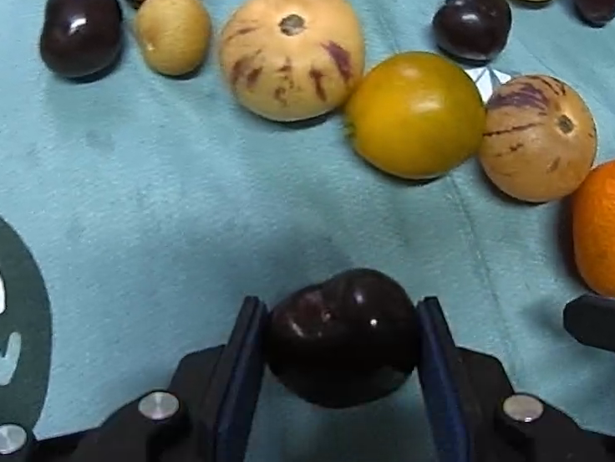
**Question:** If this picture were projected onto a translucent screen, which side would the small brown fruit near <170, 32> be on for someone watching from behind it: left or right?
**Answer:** Right

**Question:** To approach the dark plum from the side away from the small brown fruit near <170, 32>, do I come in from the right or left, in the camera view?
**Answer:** Right

